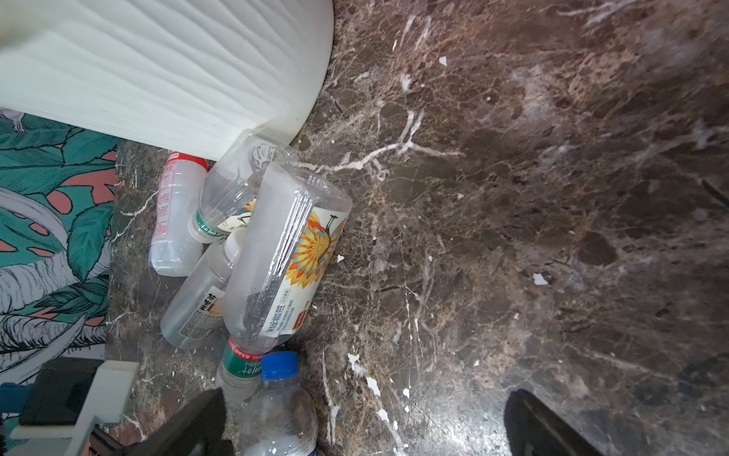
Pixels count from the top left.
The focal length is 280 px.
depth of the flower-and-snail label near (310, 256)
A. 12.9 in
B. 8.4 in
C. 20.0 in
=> B. 8.4 in
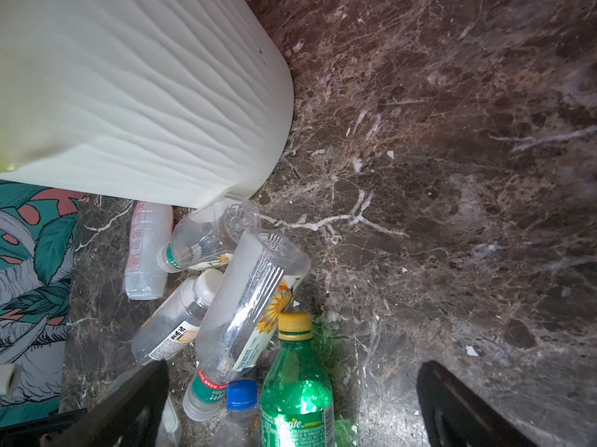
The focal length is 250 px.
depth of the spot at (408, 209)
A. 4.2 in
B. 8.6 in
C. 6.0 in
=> B. 8.6 in
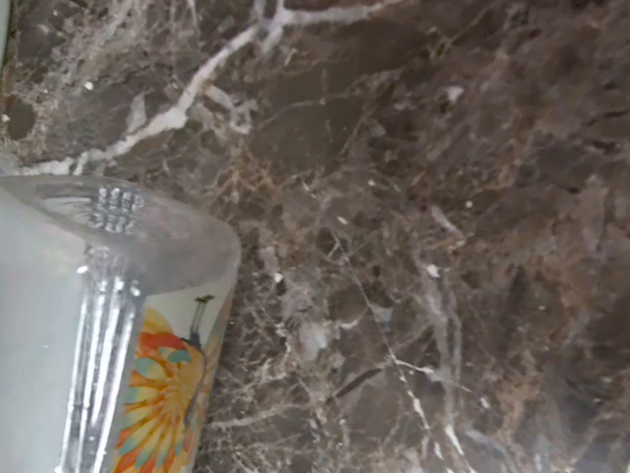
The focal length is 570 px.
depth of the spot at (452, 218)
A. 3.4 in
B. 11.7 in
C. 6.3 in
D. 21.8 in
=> C. 6.3 in
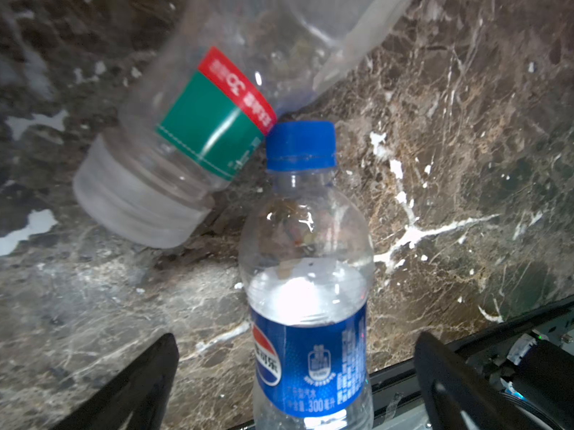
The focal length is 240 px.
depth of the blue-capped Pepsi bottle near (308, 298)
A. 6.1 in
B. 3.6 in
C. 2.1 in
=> B. 3.6 in
